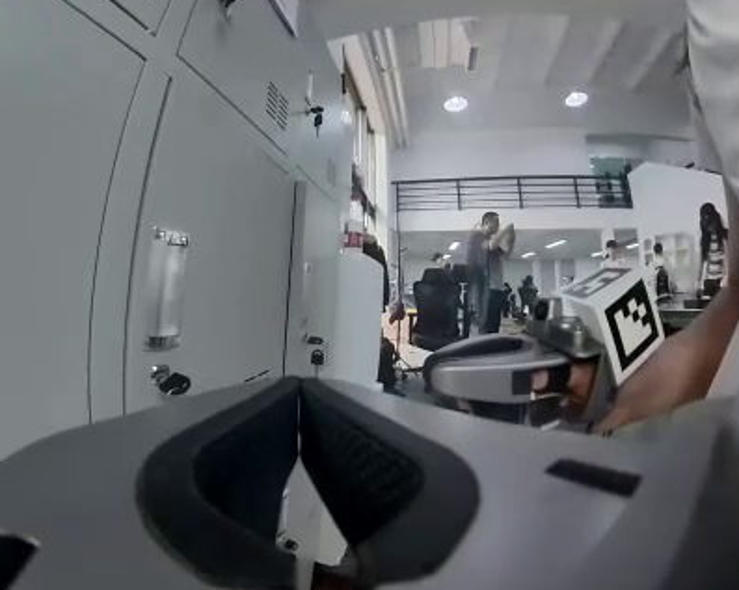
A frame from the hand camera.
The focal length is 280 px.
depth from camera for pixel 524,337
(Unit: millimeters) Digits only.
252
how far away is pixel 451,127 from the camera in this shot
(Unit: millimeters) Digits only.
5078
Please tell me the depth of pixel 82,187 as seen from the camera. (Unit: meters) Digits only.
0.116
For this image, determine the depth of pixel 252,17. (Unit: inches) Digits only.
10.4
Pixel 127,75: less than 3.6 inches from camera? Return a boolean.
False
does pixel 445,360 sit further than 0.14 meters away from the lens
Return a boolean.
True
